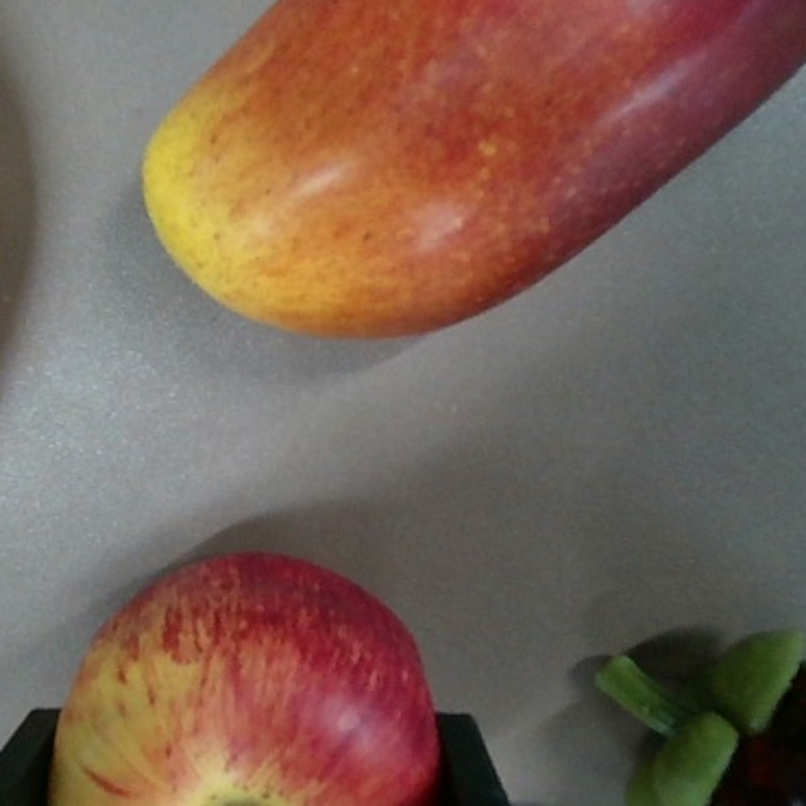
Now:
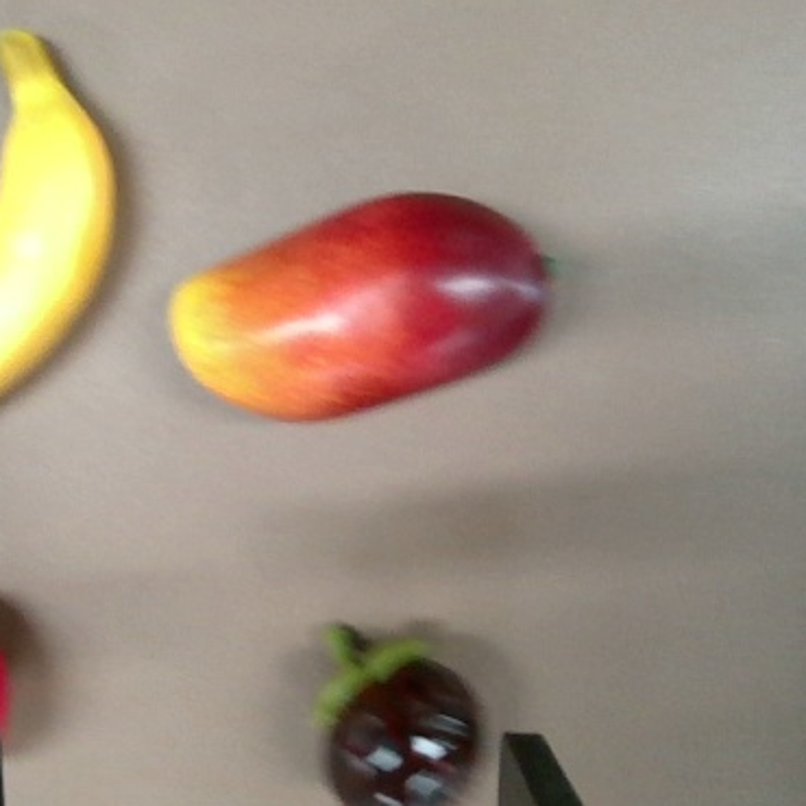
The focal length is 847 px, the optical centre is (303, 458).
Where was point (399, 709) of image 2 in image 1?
out of view
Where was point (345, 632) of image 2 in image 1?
[627, 663]
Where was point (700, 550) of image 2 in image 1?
out of view
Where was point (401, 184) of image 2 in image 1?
out of view
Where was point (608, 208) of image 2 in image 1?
out of view
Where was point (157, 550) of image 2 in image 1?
hidden
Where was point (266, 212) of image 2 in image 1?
out of view
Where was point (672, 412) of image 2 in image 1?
out of view
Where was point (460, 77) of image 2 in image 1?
out of view
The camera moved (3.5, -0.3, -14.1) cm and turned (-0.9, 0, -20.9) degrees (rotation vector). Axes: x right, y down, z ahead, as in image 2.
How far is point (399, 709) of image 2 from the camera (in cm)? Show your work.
Match in image 1: out of view, so can't triangulate
Estimated depth ≈ 28.5 cm
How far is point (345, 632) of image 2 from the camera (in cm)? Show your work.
Match in image 1: (627, 663)
Lens distortion: small
With the camera's turn undone = (627, 663) rotated by (0.9, 0, 20.9) degrees = (534, 751)
Shift in x = 534 - 345 = 189 px
Pixels from centre = 534 - 303 = 231 px
Depth = (focal length * move right - pixels from centre * move ahead) / shift = (847 * 3.5 - 231 * (-14.1)) / 189 = (2964.5 - (-3257.1)) / 189 = 6221.6 / 189 = 32.9 cm
